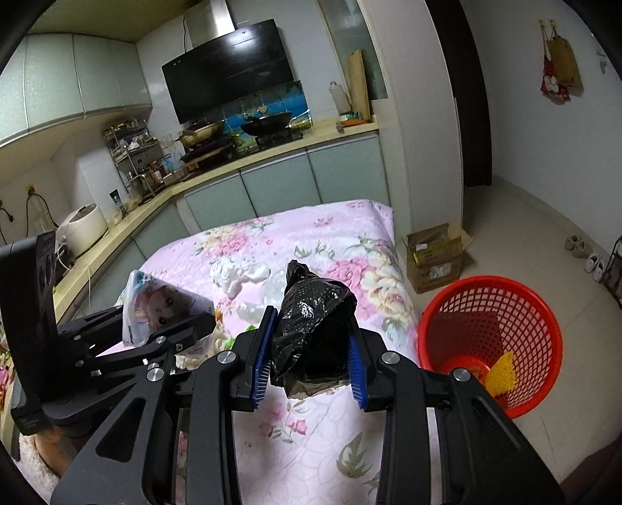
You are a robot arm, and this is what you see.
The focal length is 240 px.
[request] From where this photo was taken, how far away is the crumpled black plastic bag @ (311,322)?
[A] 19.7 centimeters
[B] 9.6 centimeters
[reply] [B]
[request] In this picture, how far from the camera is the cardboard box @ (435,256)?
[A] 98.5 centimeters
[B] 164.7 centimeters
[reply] [A]
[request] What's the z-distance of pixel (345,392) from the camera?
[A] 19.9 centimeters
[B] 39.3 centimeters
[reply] [A]
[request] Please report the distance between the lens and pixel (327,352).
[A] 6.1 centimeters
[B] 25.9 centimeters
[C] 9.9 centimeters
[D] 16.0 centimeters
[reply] [C]
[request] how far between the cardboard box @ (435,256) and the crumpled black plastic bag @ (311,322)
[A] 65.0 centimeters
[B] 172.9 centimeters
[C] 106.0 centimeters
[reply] [C]
